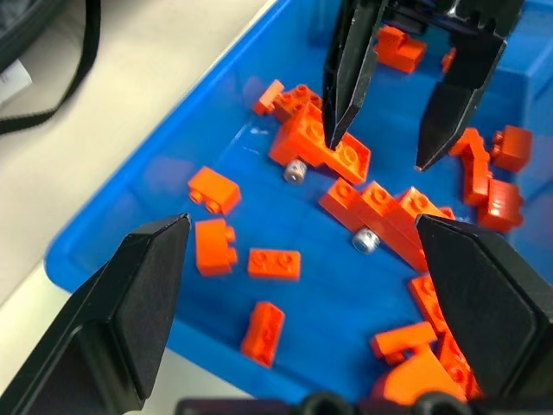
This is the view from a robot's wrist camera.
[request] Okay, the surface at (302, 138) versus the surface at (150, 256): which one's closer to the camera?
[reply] The surface at (150, 256)
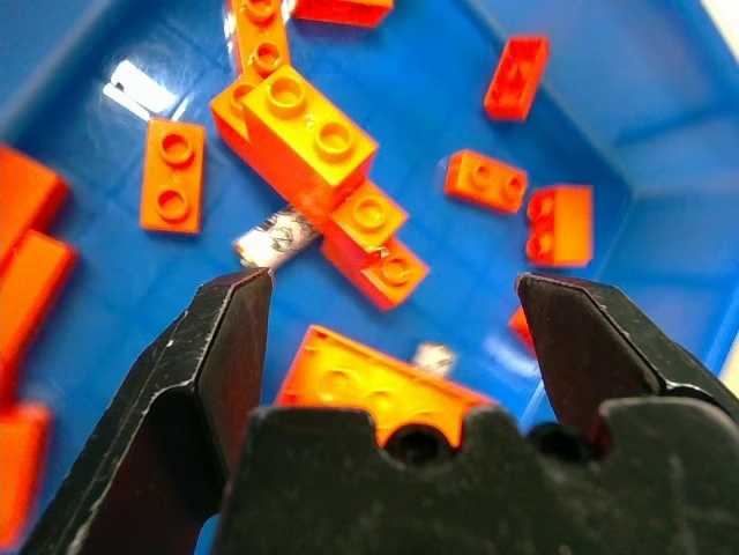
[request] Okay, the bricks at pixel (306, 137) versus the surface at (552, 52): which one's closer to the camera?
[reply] The bricks at pixel (306, 137)
